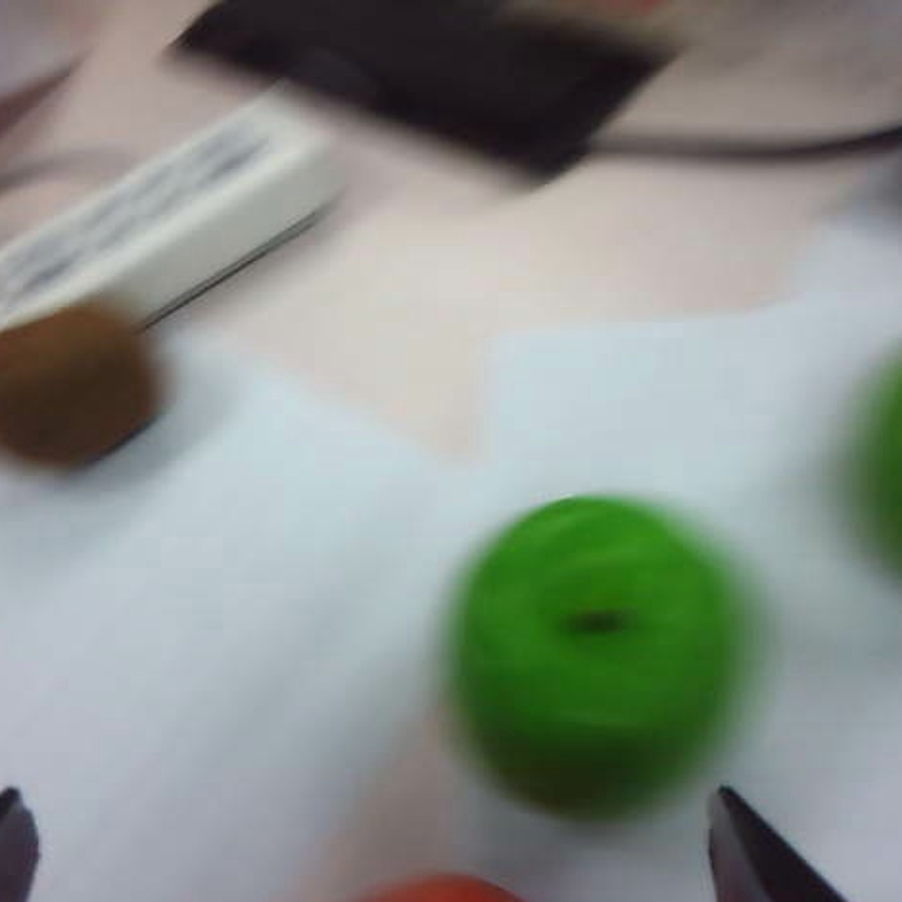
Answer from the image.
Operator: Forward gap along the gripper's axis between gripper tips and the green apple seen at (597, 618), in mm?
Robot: 90 millimeters.
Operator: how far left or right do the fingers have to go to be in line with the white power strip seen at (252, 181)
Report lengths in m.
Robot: Left: 0.081 meters.
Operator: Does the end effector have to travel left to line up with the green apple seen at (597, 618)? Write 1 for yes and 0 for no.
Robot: 0
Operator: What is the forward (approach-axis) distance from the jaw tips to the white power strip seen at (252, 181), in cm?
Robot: 31.2 centimeters.
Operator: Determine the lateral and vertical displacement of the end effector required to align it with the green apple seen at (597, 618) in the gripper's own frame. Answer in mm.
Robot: Right: 41 millimeters, down: 55 millimeters.
